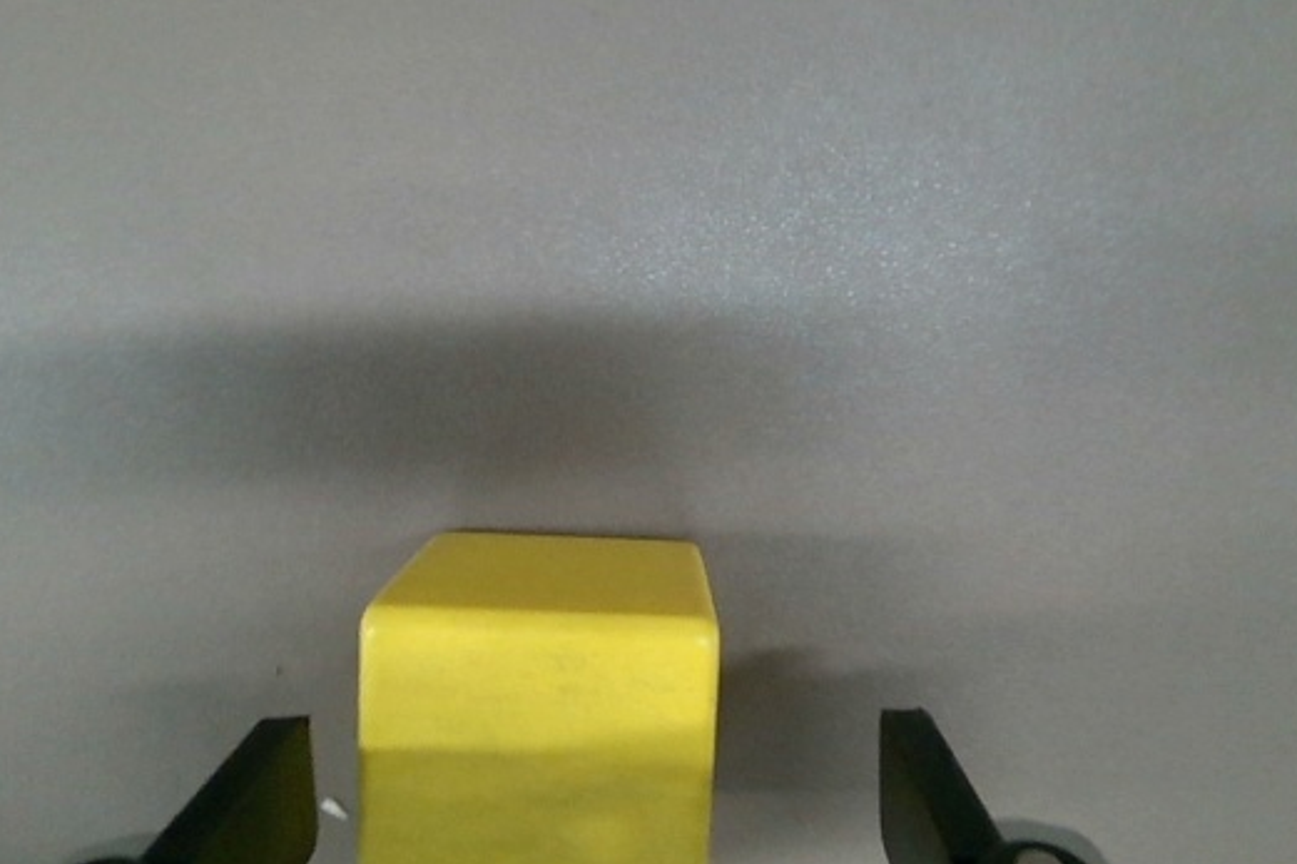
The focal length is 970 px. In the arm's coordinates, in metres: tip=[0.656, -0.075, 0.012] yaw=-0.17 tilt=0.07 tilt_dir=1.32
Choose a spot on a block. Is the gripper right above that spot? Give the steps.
Block: pixel (541, 673)
Going straight down, the gripper lands at: (597, 730)
Offset right in the image ≈ -0.006 m
Offset up in the image ≈ 0.019 m
Image right, in the arm's axes = (cos(yaw), sin(yaw)) = (cos(-0.17), sin(-0.17)) = (0.986, -0.169)
Image up, in the arm's axes = (-sin(yaw), cos(yaw)) = (0.169, 0.986)
Move = offset right × image right + offset up × image up = -0.006 × (0.986, -0.169) + 0.019 × (0.169, 0.986) = (-0.003, 0.020) m
New position = tip + move = (0.656, -0.075) + (-0.003, 0.020) = (0.653, -0.055) m
Length of the move = √((-0.003)² + 0.020²) = 0.02022 m
Lined up (within 0.02 m)? 0.02022 ≥ 0.02, so no
